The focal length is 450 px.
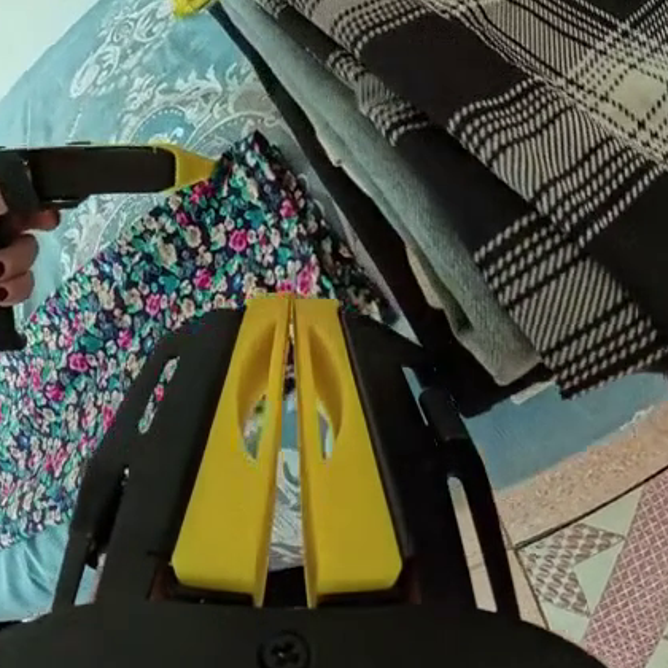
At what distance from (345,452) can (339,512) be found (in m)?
0.012

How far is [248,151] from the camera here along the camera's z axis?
27.7cm

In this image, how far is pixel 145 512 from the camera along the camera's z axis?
0.209 ft

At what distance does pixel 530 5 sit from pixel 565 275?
0.327ft

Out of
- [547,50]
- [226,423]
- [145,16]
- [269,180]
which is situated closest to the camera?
[226,423]

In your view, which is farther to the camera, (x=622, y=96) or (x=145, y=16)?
(x=145, y=16)

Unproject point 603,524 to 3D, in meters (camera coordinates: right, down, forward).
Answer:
(0.435, 0.303, 0.615)

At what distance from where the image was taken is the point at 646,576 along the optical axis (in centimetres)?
56.6

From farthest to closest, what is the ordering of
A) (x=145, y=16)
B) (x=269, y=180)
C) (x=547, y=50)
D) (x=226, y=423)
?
(x=145, y=16) → (x=269, y=180) → (x=547, y=50) → (x=226, y=423)

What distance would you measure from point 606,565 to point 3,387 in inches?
33.74

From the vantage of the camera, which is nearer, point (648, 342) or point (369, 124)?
point (648, 342)

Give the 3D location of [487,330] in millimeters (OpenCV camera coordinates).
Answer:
(38, -1, 106)

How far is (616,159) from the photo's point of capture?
0.092 meters

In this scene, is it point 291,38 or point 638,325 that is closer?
point 638,325

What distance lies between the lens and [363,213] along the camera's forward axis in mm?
192

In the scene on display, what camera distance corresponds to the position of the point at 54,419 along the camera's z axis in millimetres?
314

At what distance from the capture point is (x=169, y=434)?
0.076 m

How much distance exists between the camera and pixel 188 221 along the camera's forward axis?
0.287m

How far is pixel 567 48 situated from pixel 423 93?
5.8 cm

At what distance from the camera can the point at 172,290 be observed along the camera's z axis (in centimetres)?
29.0

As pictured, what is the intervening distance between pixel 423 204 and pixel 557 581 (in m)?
0.746

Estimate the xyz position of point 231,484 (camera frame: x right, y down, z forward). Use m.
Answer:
(-0.017, 0.025, 0.071)
